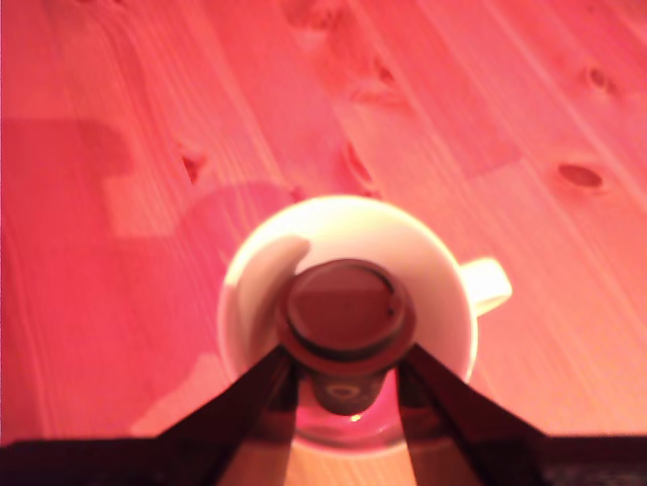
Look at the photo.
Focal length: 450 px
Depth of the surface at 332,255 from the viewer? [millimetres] 179 mm.
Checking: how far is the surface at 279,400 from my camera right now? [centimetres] 10.0 cm.
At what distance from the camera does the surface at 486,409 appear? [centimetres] It's 8.5 cm away.
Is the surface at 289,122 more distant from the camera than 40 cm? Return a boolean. false
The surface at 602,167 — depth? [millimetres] Its depth is about 276 mm.
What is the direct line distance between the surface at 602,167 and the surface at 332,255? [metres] My estimate is 0.197 m.
